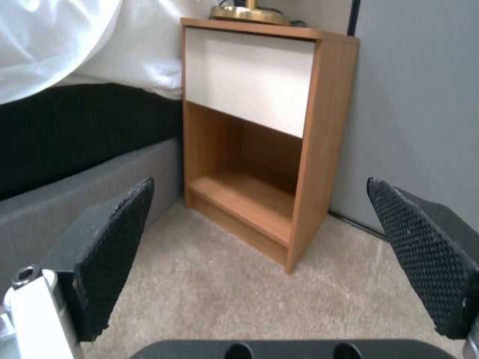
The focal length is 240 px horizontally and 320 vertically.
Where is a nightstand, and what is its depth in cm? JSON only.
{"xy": [267, 88], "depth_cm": 54.1}
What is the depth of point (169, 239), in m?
0.696
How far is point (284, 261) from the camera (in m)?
0.649
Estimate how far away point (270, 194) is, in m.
0.792
